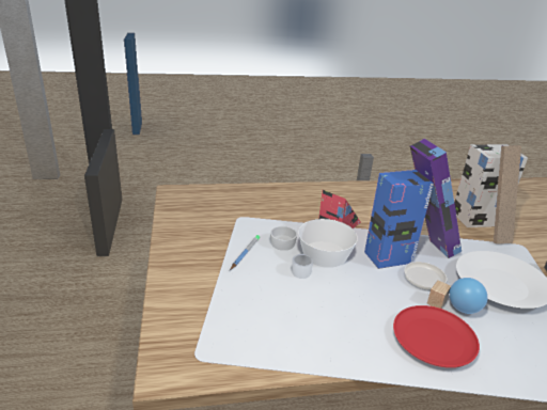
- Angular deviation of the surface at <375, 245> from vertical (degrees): 0
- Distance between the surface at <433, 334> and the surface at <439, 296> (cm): 7.8
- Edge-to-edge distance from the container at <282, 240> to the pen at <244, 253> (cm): 2.5
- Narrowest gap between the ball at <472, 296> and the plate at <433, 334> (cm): 1.5
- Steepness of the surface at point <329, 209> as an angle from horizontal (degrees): 90
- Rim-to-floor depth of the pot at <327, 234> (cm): 4.7
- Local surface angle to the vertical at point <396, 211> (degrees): 0
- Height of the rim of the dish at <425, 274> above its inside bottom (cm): 0.9
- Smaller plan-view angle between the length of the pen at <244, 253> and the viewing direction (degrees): 21
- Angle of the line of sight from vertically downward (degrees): 61
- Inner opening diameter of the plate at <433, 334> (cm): 13.2
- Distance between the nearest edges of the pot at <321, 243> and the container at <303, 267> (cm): 1.0
